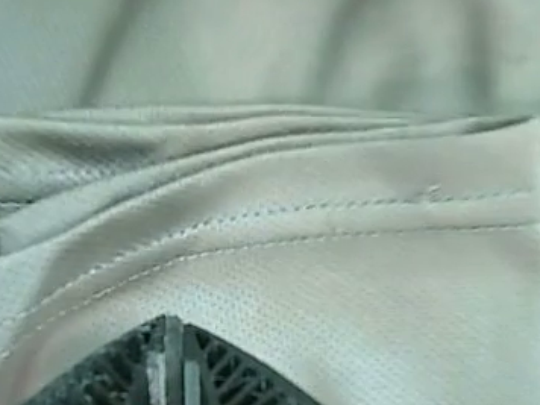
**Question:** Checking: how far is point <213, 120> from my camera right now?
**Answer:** 14.6 cm

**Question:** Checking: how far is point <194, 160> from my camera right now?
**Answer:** 14.4 cm

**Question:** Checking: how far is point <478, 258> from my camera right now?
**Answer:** 15.8 cm

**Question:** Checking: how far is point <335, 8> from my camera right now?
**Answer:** 15.0 cm

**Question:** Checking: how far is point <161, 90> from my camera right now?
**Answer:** 14.5 cm

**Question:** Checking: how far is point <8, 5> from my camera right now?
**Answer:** 13.9 cm

